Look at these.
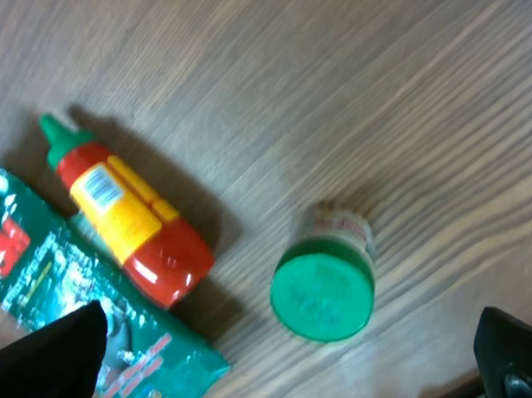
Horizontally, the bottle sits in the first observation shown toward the left.
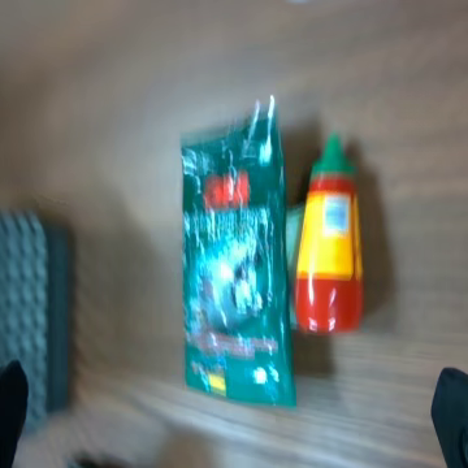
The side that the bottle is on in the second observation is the right.
